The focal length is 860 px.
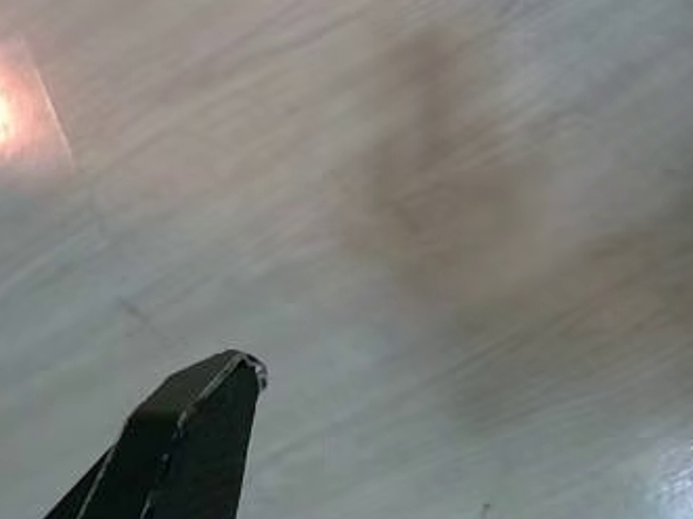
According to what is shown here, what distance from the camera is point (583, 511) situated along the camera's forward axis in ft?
1.744

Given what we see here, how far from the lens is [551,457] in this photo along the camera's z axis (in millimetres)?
534

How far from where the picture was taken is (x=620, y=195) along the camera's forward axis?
497mm

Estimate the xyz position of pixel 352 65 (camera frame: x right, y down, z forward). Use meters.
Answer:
(0.005, -0.121, 0.539)

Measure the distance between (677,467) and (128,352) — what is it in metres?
0.376

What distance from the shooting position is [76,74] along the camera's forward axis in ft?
1.969

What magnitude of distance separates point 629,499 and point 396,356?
17.5 centimetres

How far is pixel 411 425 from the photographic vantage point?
55.9 cm

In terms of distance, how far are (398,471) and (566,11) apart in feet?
1.025

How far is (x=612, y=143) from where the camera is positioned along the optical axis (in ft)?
1.624

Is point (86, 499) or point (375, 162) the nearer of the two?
point (86, 499)

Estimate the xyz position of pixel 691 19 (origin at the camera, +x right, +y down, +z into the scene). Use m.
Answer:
(0.199, -0.139, 0.470)

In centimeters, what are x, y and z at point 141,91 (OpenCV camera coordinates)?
(-13.4, -11.2, 58.7)

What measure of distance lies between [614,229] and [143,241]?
314 mm

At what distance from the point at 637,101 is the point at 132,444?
45.9 cm

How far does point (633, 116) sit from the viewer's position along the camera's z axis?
19.23 inches

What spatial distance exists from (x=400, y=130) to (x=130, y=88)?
187 mm

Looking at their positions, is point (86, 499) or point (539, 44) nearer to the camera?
point (86, 499)

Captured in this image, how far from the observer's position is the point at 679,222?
0.488m

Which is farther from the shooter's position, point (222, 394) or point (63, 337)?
point (63, 337)

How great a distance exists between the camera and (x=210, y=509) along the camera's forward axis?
9.3 cm
